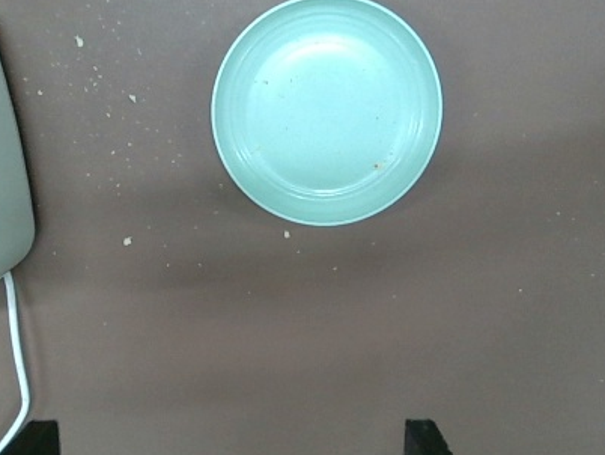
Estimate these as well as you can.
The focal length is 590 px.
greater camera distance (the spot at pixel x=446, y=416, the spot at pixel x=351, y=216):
spot at pixel x=446, y=416
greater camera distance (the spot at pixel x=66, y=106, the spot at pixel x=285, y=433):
spot at pixel x=285, y=433
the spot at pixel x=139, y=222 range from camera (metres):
0.544
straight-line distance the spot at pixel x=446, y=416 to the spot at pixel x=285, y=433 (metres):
0.169
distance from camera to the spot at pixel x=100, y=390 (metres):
0.593
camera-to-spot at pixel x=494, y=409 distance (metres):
0.623
